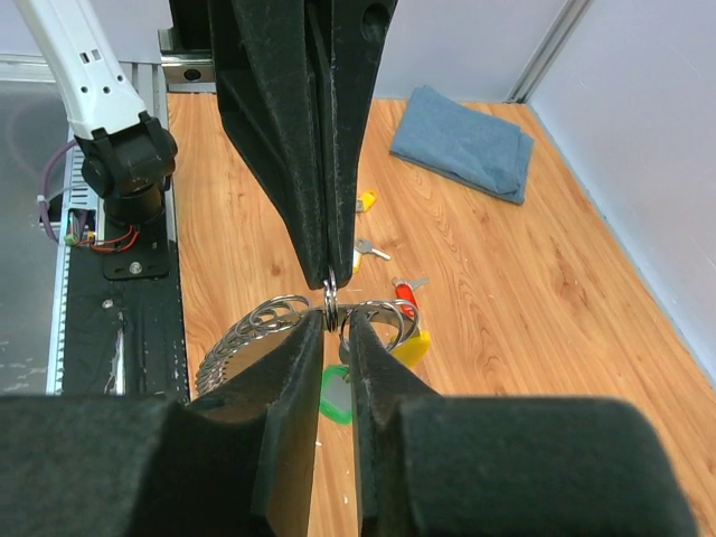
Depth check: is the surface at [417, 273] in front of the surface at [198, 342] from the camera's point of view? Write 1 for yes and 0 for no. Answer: 0
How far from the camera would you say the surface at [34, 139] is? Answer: About 580 mm.
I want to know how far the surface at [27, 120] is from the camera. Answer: About 593 mm.
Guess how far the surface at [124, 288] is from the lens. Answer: About 495 mm.
